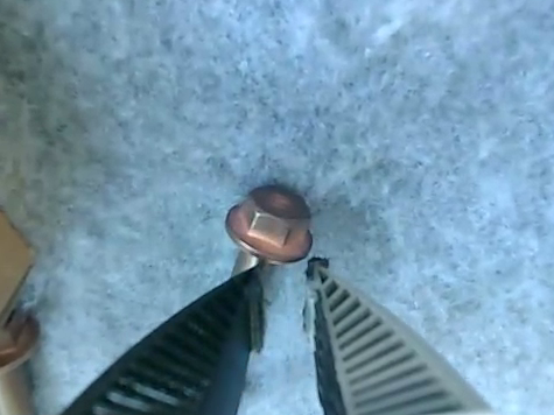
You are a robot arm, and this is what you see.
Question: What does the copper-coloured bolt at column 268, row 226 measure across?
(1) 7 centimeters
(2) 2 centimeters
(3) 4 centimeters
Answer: 2

